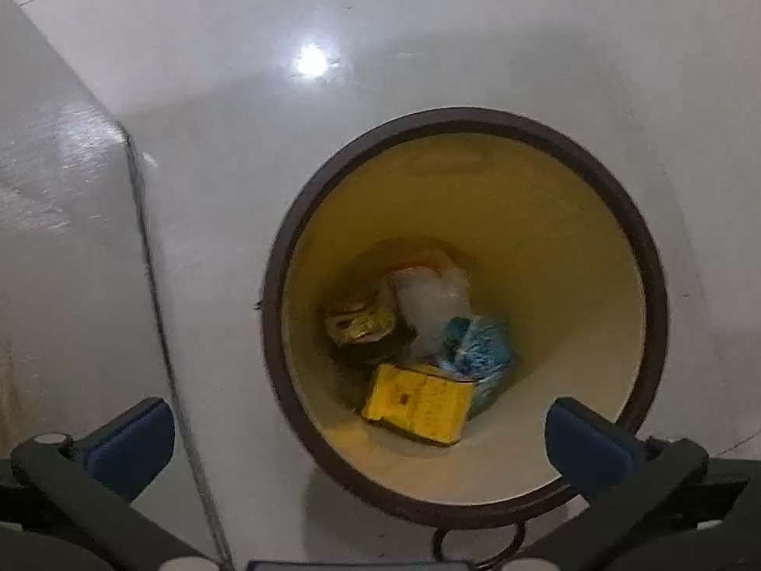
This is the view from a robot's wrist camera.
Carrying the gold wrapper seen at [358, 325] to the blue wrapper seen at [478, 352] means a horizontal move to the right in the frame.
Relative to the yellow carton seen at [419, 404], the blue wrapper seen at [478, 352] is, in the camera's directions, 53 millimeters to the right, 43 millimeters up and 12 millimeters forward.
